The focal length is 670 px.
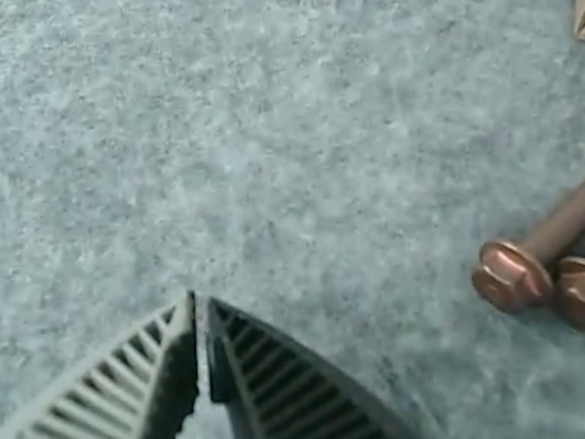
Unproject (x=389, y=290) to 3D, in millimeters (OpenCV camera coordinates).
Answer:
(25, 18, 175)

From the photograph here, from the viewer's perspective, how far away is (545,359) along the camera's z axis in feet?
0.54

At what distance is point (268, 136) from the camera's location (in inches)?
7.72

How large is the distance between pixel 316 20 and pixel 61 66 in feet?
0.27

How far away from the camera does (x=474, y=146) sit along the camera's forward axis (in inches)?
7.47

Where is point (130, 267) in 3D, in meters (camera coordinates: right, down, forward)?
(-0.045, 0.013, 0.183)

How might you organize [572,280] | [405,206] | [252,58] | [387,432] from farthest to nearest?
[252,58]
[405,206]
[572,280]
[387,432]

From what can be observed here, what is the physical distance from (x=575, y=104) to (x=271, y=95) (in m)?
0.09

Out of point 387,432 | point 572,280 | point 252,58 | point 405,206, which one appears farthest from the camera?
point 252,58

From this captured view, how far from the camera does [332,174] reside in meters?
0.19

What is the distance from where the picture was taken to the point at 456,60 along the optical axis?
202 mm

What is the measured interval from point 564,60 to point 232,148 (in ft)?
0.33

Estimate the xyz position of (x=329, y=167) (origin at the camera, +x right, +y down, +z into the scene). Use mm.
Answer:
(11, -15, 190)

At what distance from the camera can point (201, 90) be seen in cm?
20.5

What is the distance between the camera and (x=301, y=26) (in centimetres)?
21.2

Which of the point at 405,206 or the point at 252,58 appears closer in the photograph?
the point at 405,206

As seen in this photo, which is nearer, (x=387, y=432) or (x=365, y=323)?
(x=387, y=432)

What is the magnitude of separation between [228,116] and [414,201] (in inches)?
2.39

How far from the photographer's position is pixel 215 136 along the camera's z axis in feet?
0.65

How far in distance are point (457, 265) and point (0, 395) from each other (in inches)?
4.83

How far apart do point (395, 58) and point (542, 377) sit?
0.326 ft

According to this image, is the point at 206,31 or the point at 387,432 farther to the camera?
the point at 206,31

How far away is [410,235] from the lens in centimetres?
18.0
